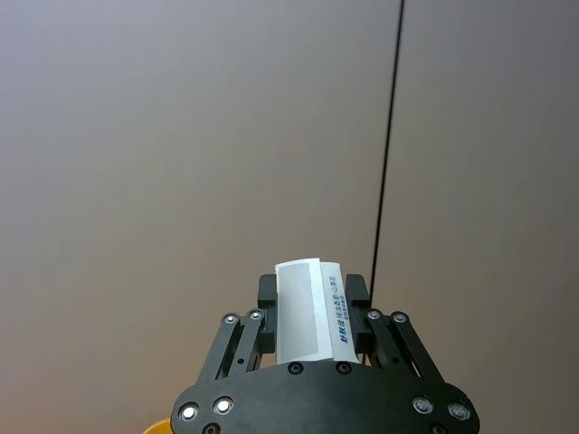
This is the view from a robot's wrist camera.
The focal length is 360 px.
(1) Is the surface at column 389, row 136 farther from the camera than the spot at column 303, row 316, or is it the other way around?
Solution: the surface at column 389, row 136
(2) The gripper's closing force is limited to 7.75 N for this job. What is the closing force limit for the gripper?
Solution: 7.75 N
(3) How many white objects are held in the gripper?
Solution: There is one white object in the gripper.
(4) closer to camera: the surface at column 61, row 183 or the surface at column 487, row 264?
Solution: the surface at column 61, row 183
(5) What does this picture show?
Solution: A black robot gripper holds a white item with blue printing in front of a plain greyish-brown surface crossed by a thin dark line.
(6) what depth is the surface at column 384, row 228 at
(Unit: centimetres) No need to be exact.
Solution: approx. 35 centimeters
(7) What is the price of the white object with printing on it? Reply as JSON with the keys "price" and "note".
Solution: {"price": null, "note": "The price can't be told from the photo."}
